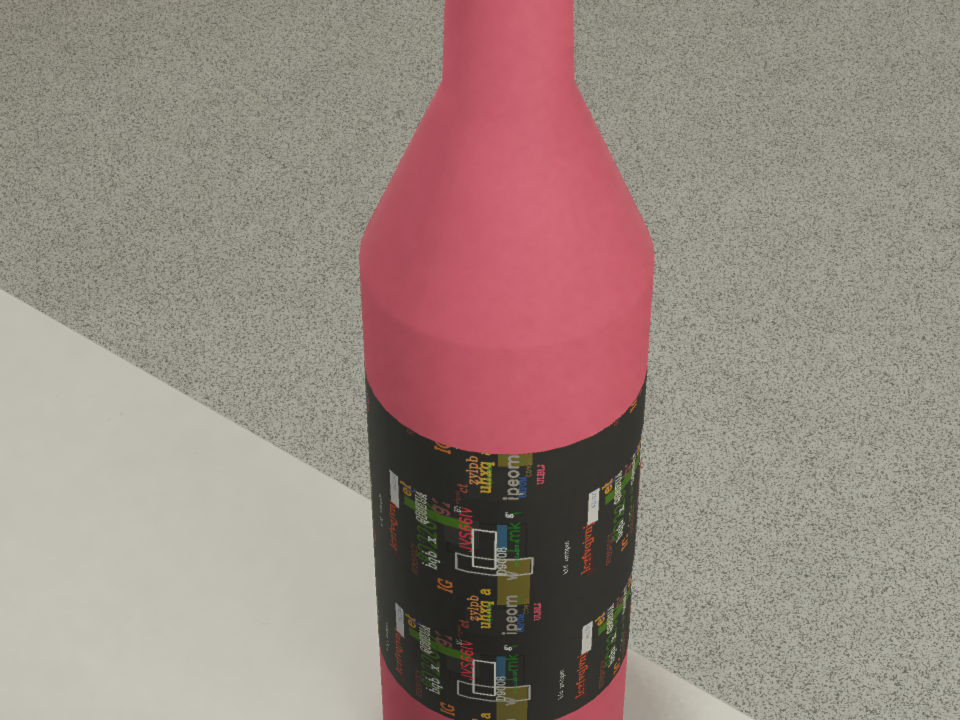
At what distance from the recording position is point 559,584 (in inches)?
22.03

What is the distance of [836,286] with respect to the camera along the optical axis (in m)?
1.935

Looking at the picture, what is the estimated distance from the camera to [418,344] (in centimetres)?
50.8

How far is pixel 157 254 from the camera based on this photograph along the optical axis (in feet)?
6.475

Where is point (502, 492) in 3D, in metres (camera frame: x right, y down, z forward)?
(0.006, 0.034, 0.532)

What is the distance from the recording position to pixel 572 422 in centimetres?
52.1

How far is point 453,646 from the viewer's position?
22.70 inches

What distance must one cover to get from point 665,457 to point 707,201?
0.371m

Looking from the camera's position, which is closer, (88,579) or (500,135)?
(500,135)

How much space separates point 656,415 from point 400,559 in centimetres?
124.5

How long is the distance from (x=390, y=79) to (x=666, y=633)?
818 millimetres

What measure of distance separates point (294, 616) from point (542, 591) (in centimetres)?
14.7

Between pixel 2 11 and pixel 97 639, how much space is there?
1.749m

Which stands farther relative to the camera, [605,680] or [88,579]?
[88,579]

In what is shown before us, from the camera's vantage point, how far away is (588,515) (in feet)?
1.797

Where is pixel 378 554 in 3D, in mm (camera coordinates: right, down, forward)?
(-29, 55, 585)

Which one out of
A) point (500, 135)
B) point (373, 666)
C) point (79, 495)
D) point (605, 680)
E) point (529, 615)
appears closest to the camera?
point (500, 135)

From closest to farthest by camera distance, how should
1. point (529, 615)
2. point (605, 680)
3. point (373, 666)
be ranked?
point (529, 615), point (605, 680), point (373, 666)

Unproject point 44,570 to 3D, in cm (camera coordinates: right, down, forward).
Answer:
(-14.8, 7.1, 69.7)

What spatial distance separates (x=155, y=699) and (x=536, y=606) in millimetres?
156

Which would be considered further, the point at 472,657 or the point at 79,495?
the point at 79,495

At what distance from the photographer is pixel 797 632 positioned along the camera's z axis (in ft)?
5.292

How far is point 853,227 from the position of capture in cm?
200.3
